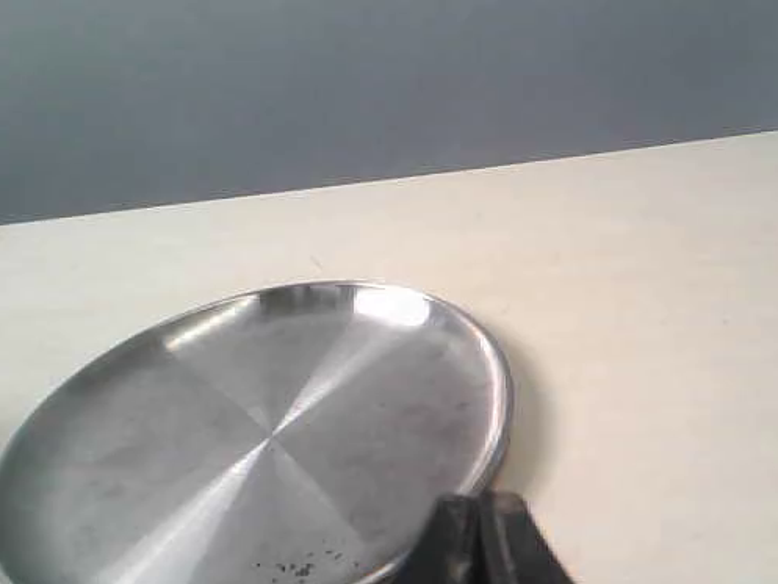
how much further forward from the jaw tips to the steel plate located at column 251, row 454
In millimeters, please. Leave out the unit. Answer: 253
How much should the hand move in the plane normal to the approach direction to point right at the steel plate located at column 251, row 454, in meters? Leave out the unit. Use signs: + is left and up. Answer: [0.116, -0.120]
